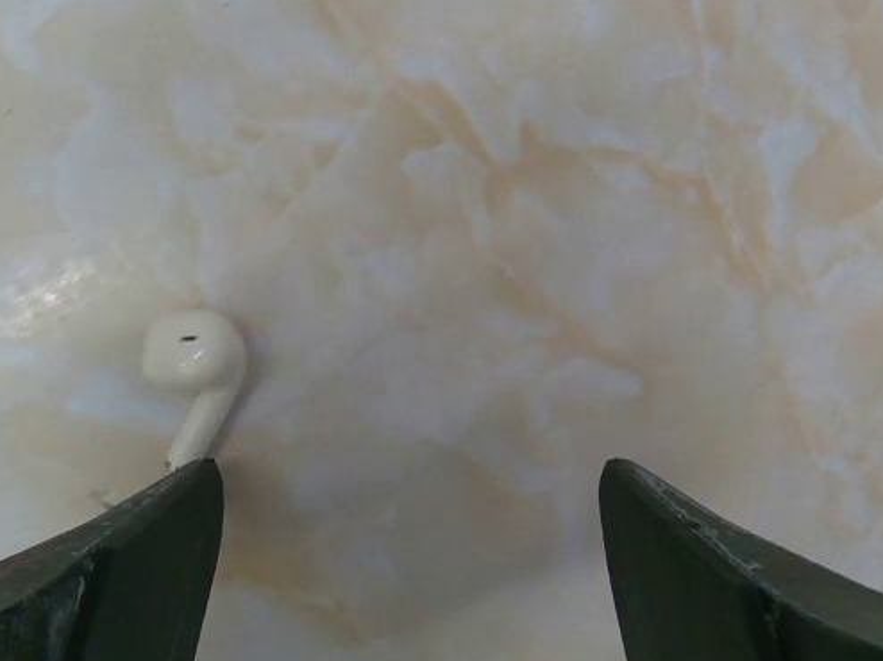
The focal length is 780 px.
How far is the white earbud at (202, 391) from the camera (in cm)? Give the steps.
Real size ≈ 2.6 cm
Edge pixels: (181, 311), (216, 439)
Size in the image = √((216 - 181)² + (439 - 311)²) = 133 px
Distance = focal length × real size / size in the image = 780 × 2.6 / 133 = 15.2 cm
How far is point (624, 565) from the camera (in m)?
0.131
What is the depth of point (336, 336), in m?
0.155
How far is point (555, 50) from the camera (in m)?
0.157
